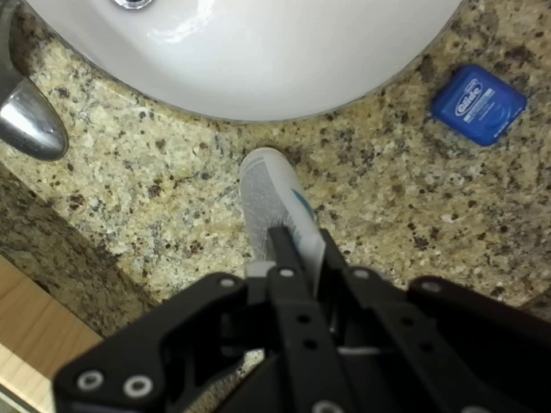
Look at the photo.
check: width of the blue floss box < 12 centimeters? Yes.
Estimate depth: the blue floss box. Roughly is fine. 28 centimeters or so.
